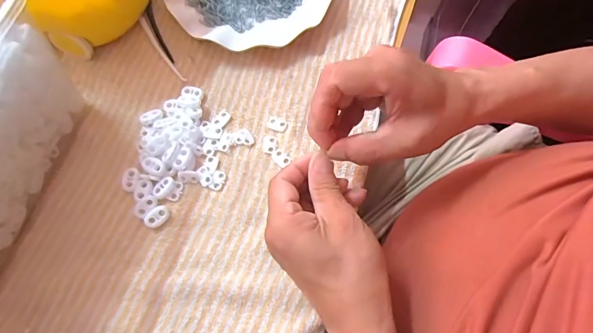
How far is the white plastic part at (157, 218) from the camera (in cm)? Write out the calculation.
Edges: (145, 225), (167, 208)
Real size ≈ 2.5 cm
Apparent size = √((167 - 145)² + (225 - 208)²) = 28 px
Focal length ≈ 370 px
Depth = focal length × real size / apparent size = 370 × 2.5 / 28 = 33.0 cm
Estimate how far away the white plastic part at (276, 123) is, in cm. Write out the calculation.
Edges: (267, 121), (287, 127)
Real size ≈ 2.1 cm
Apparent size = √((287 - 267)² + (127 - 121)²) = 21 px
Depth = focal length × real size / apparent size = 370 × 2.1 / 21 = 37.0 cm
